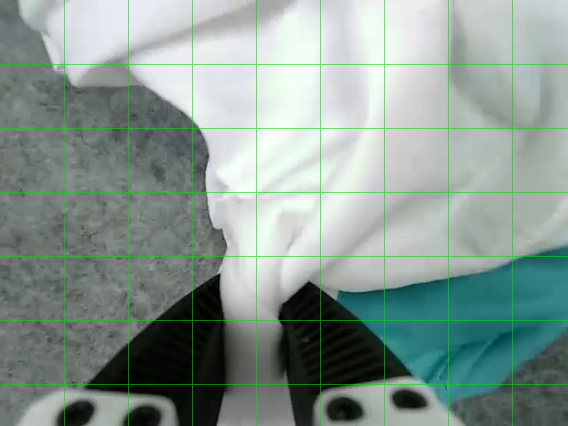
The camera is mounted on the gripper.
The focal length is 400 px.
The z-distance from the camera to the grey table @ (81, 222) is 16 cm.
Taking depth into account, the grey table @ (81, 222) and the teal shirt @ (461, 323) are 15 cm apart.
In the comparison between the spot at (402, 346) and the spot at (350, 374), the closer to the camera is the spot at (350, 374).
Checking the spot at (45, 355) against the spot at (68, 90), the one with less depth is the spot at (68, 90).
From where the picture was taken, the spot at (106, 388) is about 8 cm away.
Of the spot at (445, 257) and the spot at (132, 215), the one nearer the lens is the spot at (445, 257).
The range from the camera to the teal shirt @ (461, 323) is 14 cm.
